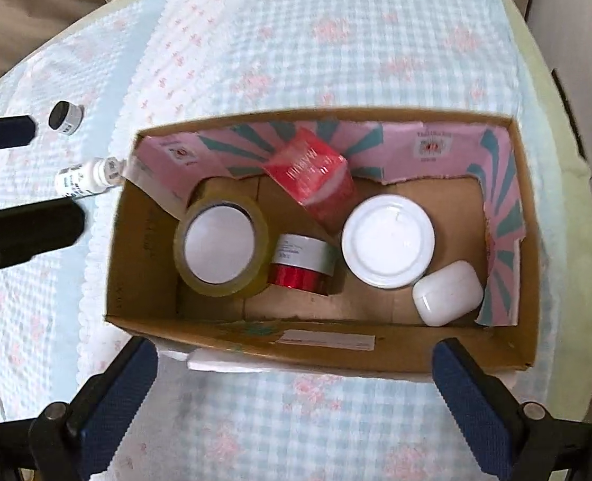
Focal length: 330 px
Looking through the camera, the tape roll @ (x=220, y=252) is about 263mm away.
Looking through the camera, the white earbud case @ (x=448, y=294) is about 228mm away.
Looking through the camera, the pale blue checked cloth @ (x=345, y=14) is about 340mm away.
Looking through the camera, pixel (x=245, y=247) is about 259mm away.
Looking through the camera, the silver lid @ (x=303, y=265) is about 240mm away.
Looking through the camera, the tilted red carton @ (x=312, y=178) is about 196mm away.
